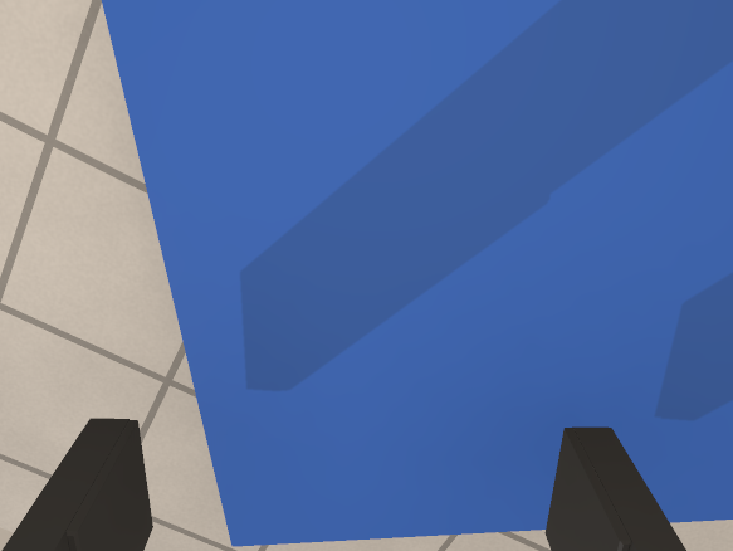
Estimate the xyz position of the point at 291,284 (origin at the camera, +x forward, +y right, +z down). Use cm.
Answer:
(10.7, -1.3, 0.2)

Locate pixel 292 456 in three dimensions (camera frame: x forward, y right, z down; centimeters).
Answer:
(12.1, -1.5, 3.5)

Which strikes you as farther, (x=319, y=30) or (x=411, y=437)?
(x=411, y=437)

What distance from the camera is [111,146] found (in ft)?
0.343

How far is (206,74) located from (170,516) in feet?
0.316

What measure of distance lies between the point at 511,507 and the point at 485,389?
0.029 meters

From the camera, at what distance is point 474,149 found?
9.7cm

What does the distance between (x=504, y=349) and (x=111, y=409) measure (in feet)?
0.261

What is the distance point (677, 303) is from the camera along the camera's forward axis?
0.107 m

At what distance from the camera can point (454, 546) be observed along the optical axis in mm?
138

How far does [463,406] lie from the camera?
0.380 feet

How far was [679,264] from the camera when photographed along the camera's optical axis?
0.104m

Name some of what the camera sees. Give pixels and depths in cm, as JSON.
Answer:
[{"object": "tile", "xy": [454, 234], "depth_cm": 10.3}]

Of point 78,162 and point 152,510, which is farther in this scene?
point 152,510

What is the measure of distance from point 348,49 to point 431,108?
0.60 inches

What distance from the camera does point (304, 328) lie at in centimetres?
11.0

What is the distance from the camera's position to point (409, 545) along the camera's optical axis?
13.8 centimetres
